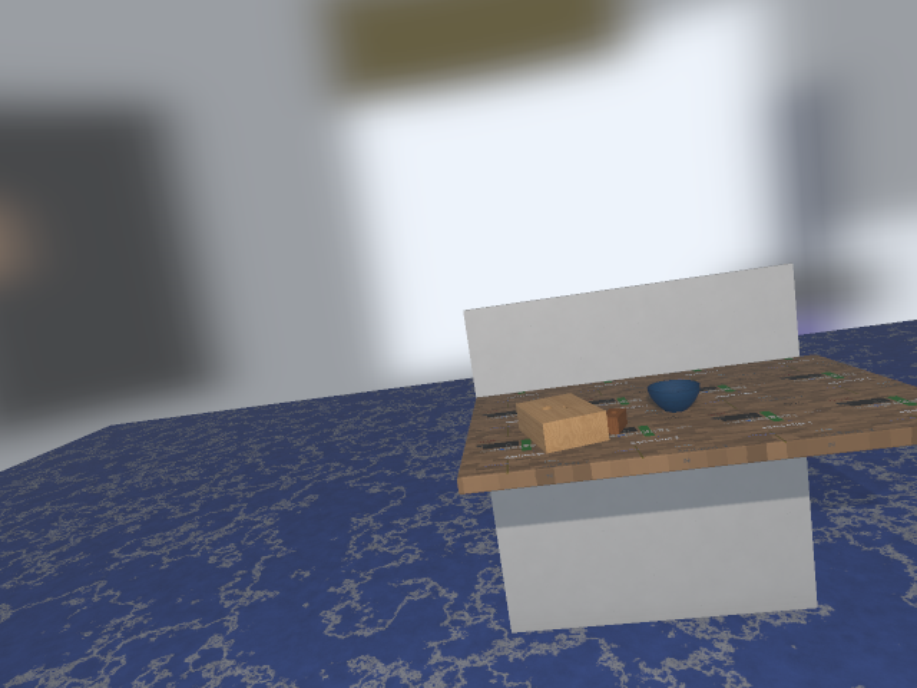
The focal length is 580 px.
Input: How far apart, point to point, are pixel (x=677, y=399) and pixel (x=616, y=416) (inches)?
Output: 5.4
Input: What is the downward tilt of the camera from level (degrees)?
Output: 8
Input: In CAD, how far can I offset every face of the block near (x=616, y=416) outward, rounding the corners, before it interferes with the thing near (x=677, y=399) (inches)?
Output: 2.9
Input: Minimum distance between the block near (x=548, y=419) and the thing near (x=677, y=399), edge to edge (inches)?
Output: 5.5
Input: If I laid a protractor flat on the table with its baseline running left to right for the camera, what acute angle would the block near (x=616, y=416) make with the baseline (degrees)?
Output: 60
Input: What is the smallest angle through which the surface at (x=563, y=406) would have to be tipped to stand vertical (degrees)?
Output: 90
